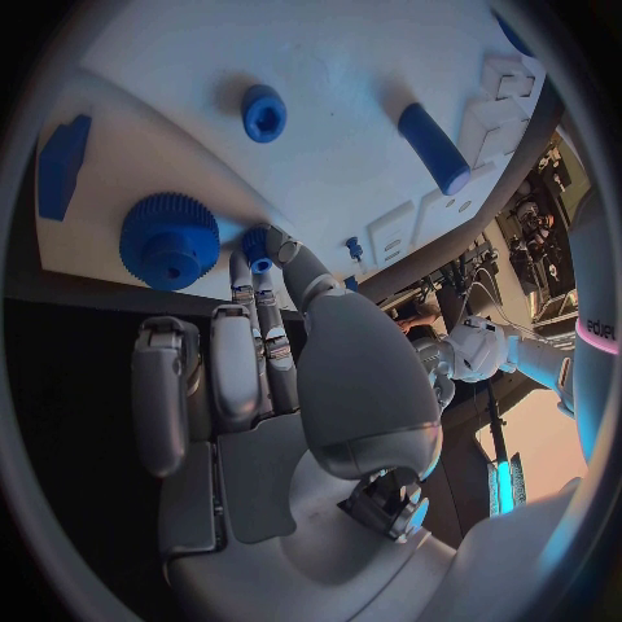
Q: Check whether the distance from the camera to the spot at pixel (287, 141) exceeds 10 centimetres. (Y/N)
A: N.
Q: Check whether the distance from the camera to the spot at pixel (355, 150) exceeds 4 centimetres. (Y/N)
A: Y.
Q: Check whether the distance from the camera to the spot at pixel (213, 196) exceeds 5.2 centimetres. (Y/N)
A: Y.
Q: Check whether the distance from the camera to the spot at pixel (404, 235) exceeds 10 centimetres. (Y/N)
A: Y.
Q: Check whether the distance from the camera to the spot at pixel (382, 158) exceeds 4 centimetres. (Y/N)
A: Y.
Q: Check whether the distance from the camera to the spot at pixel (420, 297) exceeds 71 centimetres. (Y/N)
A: Y.
